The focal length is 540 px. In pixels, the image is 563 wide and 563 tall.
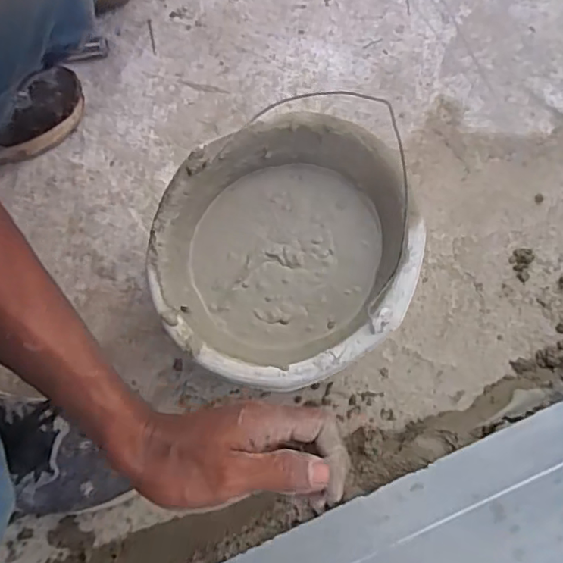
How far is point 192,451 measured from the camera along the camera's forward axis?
0.373 m

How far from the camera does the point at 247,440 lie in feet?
1.227

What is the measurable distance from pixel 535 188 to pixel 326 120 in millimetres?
318

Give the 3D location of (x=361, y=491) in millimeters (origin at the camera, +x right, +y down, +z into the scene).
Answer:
(84, 211, 600)

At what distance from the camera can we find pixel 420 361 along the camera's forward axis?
2.120 ft

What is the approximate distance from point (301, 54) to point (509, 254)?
0.372 meters

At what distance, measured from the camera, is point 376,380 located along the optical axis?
64.3 centimetres

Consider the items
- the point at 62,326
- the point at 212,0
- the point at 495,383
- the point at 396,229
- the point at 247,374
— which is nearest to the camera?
the point at 62,326

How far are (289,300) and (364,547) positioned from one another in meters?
0.224

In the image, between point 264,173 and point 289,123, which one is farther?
point 264,173

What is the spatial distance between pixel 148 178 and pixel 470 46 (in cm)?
46.4

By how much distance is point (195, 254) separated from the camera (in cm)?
55.5

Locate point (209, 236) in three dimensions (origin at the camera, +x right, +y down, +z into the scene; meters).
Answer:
(-0.073, -0.048, 0.558)

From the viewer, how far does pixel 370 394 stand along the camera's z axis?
0.641m

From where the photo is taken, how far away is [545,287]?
0.652 m

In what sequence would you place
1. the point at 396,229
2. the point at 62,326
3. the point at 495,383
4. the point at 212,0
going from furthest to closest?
1. the point at 212,0
2. the point at 495,383
3. the point at 396,229
4. the point at 62,326

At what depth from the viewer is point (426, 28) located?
0.698 m

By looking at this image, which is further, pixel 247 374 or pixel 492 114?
pixel 492 114

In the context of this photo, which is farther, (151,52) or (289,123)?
(151,52)

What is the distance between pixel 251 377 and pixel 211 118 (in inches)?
14.21

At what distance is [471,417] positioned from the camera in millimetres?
619

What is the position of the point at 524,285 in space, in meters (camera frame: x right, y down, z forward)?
(0.290, 0.002, 0.651)

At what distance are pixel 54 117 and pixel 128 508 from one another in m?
0.454
